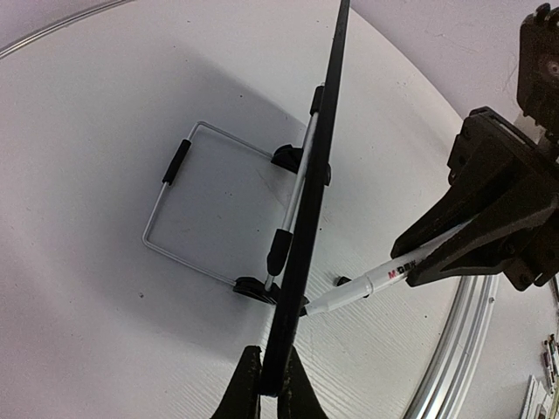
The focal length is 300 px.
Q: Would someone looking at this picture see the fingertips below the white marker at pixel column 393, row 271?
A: Yep
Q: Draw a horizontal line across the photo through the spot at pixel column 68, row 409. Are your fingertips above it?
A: Yep
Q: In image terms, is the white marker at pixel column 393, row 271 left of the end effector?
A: Nope
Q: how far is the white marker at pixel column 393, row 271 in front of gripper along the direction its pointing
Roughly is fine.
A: 3 cm
